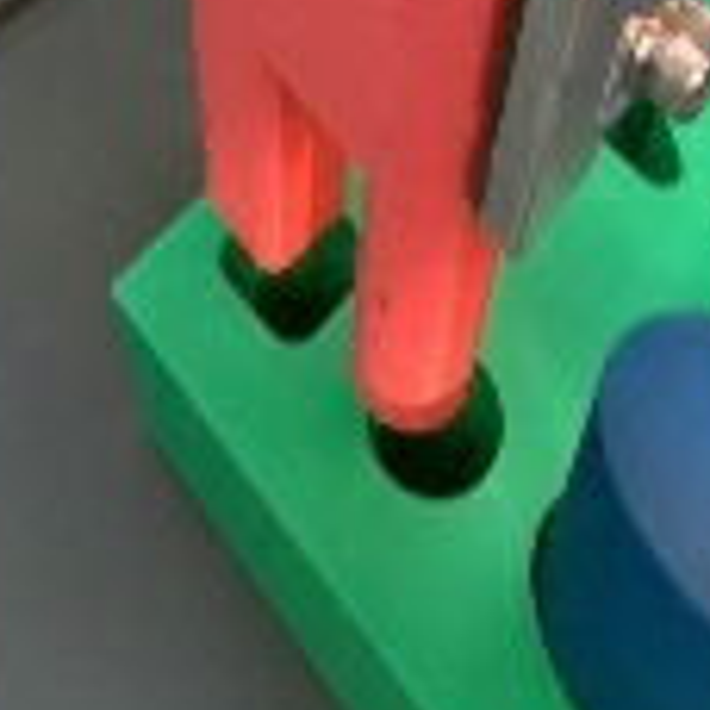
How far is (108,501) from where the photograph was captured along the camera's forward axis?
0.239m

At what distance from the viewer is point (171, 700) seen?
0.727 ft

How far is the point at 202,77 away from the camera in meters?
0.183

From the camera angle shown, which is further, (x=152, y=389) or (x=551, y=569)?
(x=152, y=389)

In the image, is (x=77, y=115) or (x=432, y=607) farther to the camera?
(x=77, y=115)

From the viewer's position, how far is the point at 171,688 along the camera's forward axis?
222 millimetres

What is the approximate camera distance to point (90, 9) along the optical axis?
12.01 inches

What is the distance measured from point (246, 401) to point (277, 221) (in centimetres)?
2.8

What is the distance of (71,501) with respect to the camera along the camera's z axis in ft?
0.785

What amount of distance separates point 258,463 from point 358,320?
0.029 m

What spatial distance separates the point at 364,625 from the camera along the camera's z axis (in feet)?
0.584

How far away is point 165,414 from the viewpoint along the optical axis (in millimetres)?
221

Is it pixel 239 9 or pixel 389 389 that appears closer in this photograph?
pixel 239 9

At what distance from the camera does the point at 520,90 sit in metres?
0.122

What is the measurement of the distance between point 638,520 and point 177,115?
0.193 m

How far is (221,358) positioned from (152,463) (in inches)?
2.14

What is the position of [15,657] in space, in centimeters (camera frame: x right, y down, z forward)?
(-7.8, 5.2, 22.4)

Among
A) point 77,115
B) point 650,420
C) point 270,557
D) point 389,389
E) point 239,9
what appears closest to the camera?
point 650,420

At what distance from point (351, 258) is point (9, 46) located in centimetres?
14.4

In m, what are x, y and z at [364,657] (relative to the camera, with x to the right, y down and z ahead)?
(0.001, 0.041, 0.185)

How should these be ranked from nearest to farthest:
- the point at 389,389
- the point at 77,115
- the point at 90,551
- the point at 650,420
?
the point at 650,420
the point at 389,389
the point at 90,551
the point at 77,115

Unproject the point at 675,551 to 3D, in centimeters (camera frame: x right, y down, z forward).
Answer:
(4.1, 1.8, 13.0)

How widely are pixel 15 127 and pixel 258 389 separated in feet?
0.442
